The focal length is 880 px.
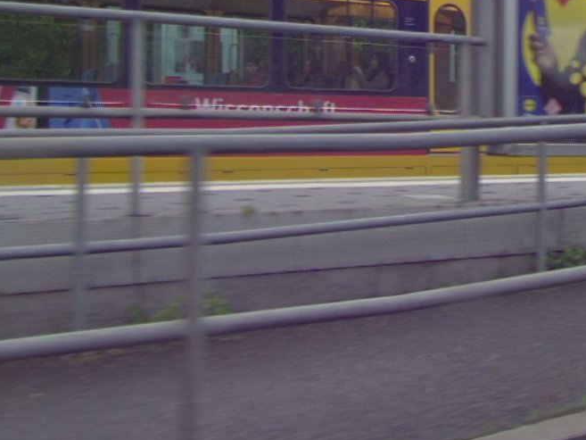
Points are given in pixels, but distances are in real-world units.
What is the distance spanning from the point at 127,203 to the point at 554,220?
2404 millimetres

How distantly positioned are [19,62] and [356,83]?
384 centimetres

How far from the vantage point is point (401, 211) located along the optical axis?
173 inches

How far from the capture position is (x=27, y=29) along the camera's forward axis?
924 cm

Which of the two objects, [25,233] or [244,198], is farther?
[244,198]

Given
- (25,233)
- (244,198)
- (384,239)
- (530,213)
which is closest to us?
(25,233)

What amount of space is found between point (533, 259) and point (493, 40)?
1201 mm

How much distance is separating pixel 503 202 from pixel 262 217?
1.38m

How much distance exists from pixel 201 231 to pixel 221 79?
8.06 metres

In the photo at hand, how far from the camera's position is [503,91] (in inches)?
189

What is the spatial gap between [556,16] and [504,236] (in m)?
1.29

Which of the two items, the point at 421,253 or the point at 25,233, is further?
the point at 421,253

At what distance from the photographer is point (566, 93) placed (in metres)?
5.01

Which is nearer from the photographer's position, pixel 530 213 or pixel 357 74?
pixel 530 213

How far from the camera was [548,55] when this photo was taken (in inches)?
194

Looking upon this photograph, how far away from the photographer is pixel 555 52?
4.93m

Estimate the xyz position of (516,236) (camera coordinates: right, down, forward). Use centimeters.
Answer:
(125, 10, 482)

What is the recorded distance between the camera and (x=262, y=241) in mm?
4231

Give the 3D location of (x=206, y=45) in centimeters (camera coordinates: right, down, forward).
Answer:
(-120, -238, 1250)

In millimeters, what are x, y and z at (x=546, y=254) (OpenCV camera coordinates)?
(1433, 193, 4874)

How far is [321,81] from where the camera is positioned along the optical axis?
10.5 m

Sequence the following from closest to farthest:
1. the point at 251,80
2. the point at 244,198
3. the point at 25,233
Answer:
the point at 25,233 < the point at 244,198 < the point at 251,80

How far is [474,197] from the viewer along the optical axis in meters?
4.70
